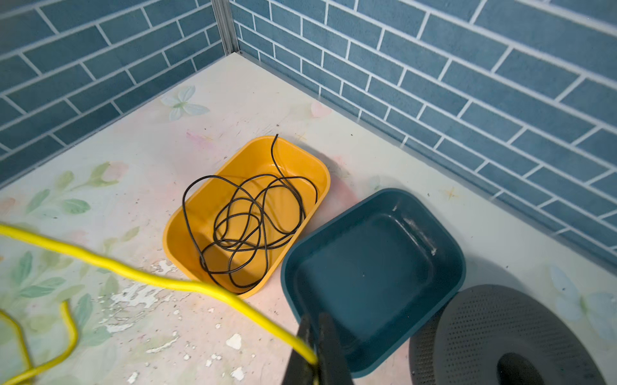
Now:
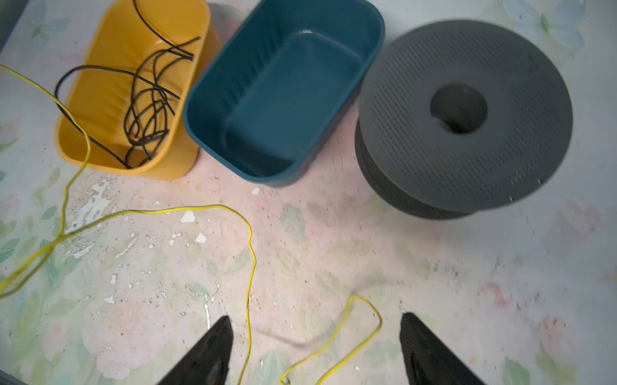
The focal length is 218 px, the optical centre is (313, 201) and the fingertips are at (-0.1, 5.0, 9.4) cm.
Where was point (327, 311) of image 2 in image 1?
out of view
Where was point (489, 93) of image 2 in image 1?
[549, 381]
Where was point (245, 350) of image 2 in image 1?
out of view
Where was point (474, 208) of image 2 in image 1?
out of view
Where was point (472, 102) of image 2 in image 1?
[531, 378]
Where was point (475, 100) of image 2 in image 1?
[534, 377]
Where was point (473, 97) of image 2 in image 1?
[533, 374]
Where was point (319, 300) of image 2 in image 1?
out of view
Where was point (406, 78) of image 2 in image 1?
[479, 329]
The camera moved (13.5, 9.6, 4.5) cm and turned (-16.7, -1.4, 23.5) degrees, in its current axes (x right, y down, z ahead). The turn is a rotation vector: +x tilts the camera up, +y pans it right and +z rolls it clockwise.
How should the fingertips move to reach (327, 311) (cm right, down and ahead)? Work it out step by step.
Same point in image 1: out of view, so can't triangulate
Depth ≈ 25.8 cm
Right of the camera ≈ 1.6 cm
Down from the camera ≈ 12.2 cm
Offset = (right, down, depth) − fingertips = (1.6, 12.2, 25.8) − (-0.1, 5.0, 9.4) = (1.7, 7.2, 16.4) cm
Would the fingertips close on that exact spot? no
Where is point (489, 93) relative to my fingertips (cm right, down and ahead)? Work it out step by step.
Same point in image 1: (549, 381)
Lens distortion: small, but non-square pixels can throw off triangulation
Depth ≈ 21.9 cm
Right of the camera ≈ 17.7 cm
Down from the camera ≈ -10.2 cm
Offset = (right, down, depth) − fingertips = (17.7, -10.2, 21.9) − (-0.1, 5.0, 9.4) = (17.8, -15.2, 12.5) cm
Would the fingertips close on that exact spot? no
